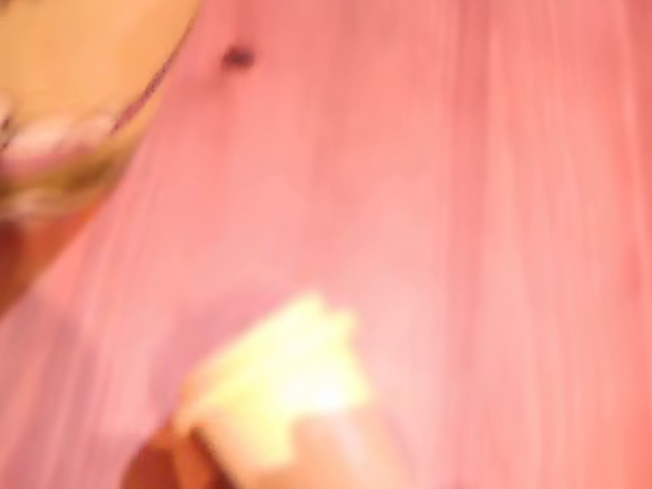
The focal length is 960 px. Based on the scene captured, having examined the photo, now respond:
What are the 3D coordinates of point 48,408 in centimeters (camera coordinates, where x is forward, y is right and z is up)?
(17.6, -4.9, -3.0)

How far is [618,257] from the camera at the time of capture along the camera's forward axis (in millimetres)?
250

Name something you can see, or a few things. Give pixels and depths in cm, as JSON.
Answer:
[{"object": "pale yellow capsule", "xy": [296, 440], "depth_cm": 16.2}]

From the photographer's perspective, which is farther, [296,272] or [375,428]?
[296,272]

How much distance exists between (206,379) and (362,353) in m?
0.045

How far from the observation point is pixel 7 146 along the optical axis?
169 mm

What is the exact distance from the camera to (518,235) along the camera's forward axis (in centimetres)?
24.2

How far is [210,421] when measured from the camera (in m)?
0.165

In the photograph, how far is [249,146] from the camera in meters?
0.228

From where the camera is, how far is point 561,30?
11.76 inches

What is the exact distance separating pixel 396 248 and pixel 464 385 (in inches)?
1.46

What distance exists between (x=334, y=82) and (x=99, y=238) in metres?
0.080

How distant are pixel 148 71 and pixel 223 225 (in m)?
0.047

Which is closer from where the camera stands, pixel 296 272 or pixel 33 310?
pixel 33 310

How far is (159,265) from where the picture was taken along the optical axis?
0.660 ft

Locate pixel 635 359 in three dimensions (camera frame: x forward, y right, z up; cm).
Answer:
(23.1, 7.6, -2.8)

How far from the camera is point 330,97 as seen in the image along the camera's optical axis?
9.72 inches

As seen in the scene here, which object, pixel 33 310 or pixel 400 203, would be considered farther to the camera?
pixel 400 203
